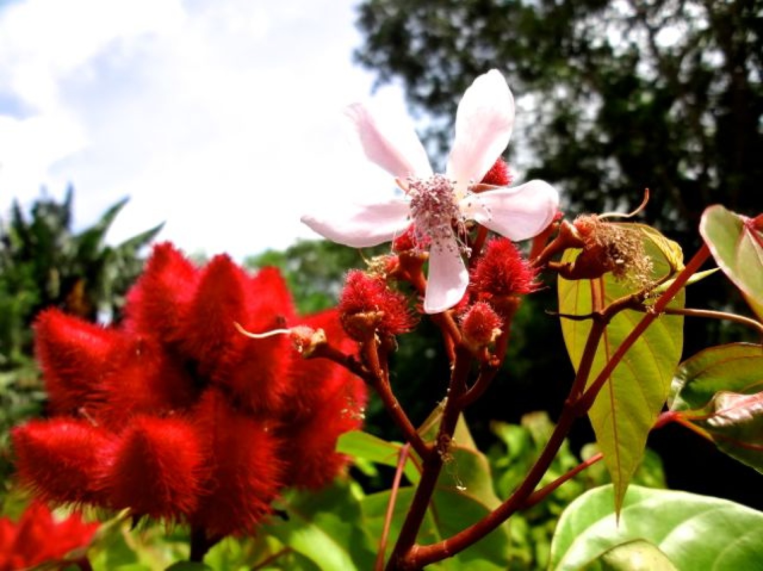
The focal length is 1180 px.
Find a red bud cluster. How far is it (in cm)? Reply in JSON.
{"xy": [190, 400], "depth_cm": 32.5}
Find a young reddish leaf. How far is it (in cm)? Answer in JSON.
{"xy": [636, 366], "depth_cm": 25.7}
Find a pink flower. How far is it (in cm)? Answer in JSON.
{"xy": [444, 191], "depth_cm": 24.4}
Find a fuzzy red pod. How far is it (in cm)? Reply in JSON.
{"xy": [265, 352], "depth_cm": 31.3}
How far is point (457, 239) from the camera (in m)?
0.24
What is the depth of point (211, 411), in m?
0.31
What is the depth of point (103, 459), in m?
0.30
